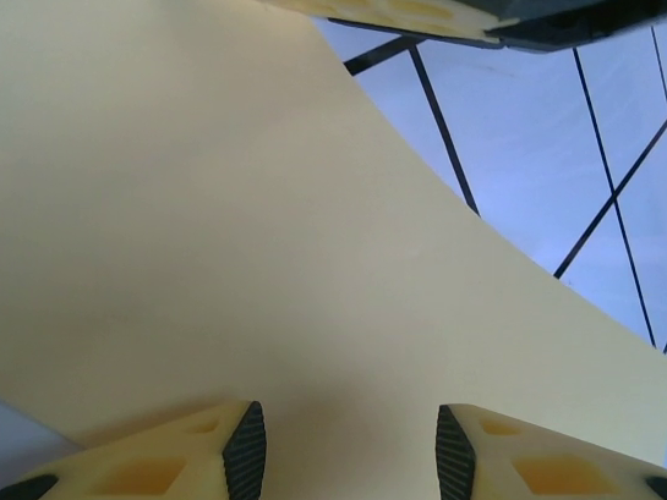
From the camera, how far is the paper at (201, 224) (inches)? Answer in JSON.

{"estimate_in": 3.7}

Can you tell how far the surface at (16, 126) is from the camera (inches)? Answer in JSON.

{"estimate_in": 3.0}

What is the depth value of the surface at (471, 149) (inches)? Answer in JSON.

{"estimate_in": 5.9}

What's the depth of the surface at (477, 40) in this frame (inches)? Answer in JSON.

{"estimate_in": 3.9}

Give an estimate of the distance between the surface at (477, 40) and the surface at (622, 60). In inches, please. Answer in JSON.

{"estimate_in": 7.0}

